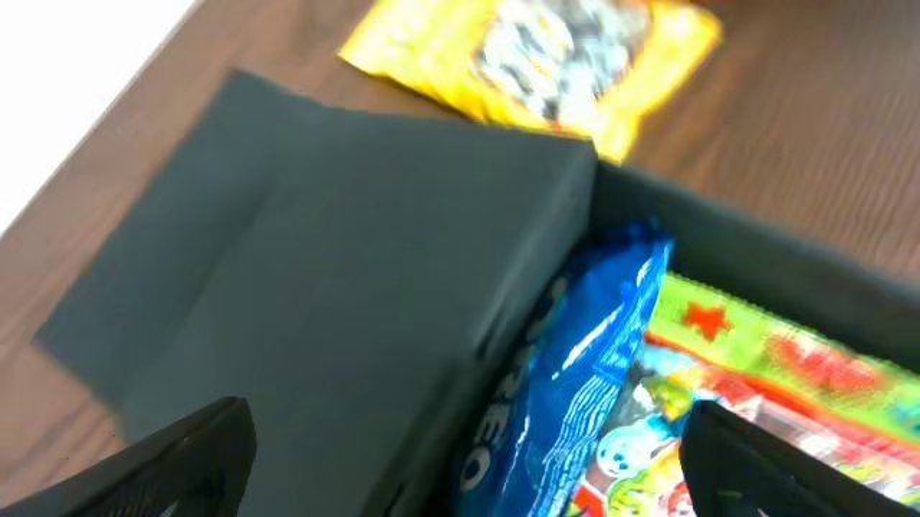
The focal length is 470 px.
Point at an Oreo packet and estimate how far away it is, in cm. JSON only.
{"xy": [574, 375], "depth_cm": 16.2}
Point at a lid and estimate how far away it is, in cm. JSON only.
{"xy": [316, 259], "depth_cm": 20.4}
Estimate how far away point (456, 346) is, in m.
0.142
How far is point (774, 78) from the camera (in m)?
0.232
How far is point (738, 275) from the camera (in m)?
0.165
